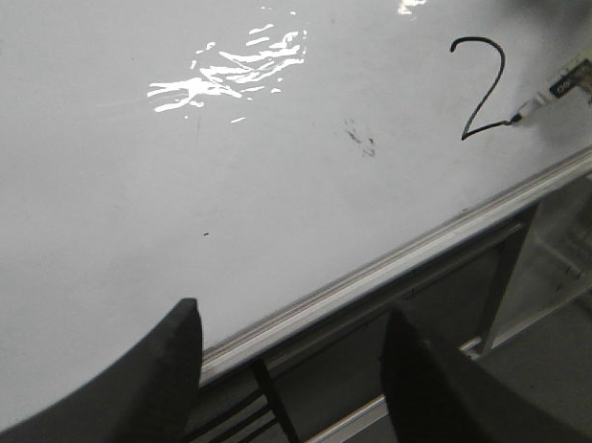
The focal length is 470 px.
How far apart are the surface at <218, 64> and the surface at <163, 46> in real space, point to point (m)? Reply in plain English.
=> The direct distance between the surface at <218, 64> and the surface at <163, 46> works out to 0.031 meters.
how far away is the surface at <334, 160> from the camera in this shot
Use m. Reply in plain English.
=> The range from the camera to the surface at <334, 160> is 0.297 meters.
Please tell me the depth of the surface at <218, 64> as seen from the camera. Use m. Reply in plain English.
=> The surface at <218, 64> has a depth from the camera of 0.261 meters.
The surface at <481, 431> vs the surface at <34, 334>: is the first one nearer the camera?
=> yes
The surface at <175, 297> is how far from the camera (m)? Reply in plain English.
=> The picture puts the surface at <175, 297> at a depth of 0.282 meters.
